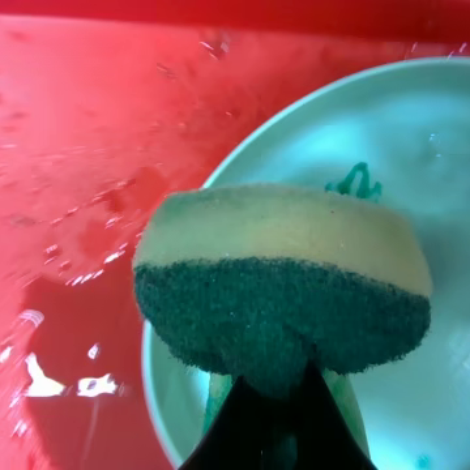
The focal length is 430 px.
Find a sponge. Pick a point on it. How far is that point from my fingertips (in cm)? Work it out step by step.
Where the fingertips would meet: pixel (279, 386), depth ≈ 9.5 cm
Sponge: pixel (283, 282), depth ≈ 7.4 cm
Ahead = object depth - fingertip depth = 7.4 - 9.5 = -2.1 cm
Right of the fingertips ≈ 0.1 cm
Down from the fingertips ≈ -2.6 cm
Straight-line distance = sqrt(ahead^2 + right^2 + down^2) = sqrt((-2.1)^2 + 0.1^2 + (-2.6)^2) = 3.3 cm
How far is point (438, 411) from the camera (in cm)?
17.6
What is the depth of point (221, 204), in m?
0.081
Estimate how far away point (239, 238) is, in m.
0.076
